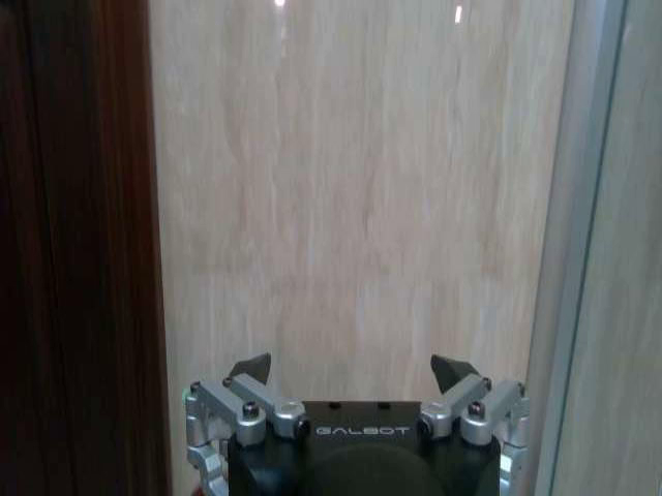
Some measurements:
which farther the spot at pixel <517, 420> vs the spot at pixel <160, 243>: The spot at pixel <160, 243>.
measured depth of the spot at pixel <394, 271>: 42.6 centimeters.
lens-to-spot at pixel <500, 272> distance: 43.9 centimeters.
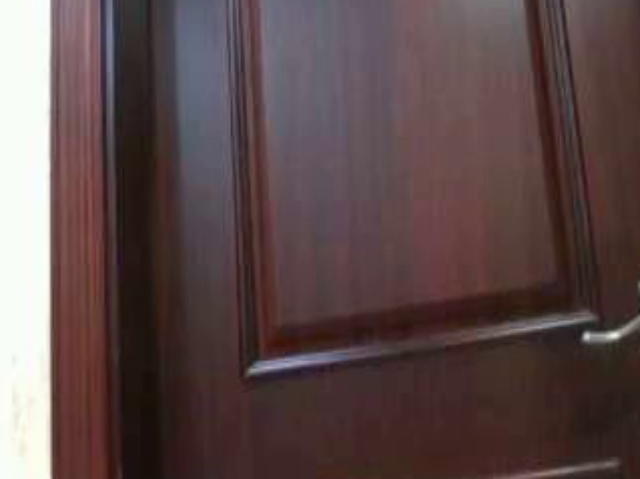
measured depth of the spot at pixel <103, 19>: 86.7 centimeters.
lens-to-spot at pixel <21, 143> distance: 85.6 centimeters.
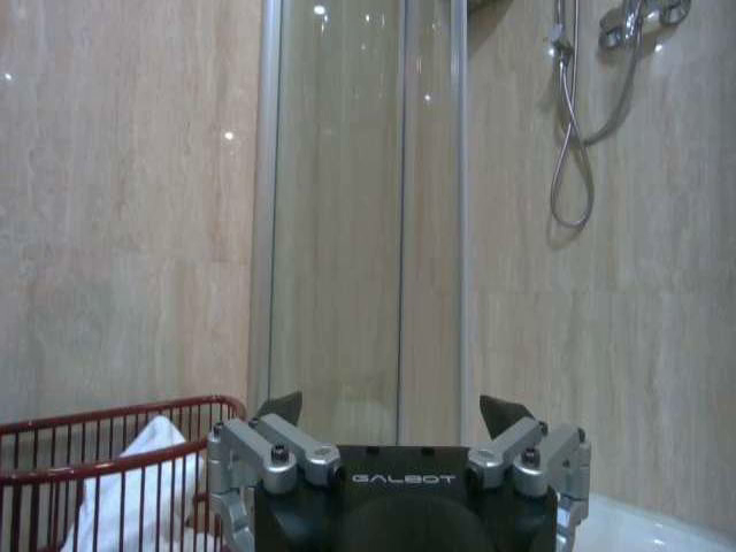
measured depth of the spot at pixel <27, 345>: 42.2 centimeters.
lens-to-spot at pixel <39, 304> distance: 42.9 centimeters.
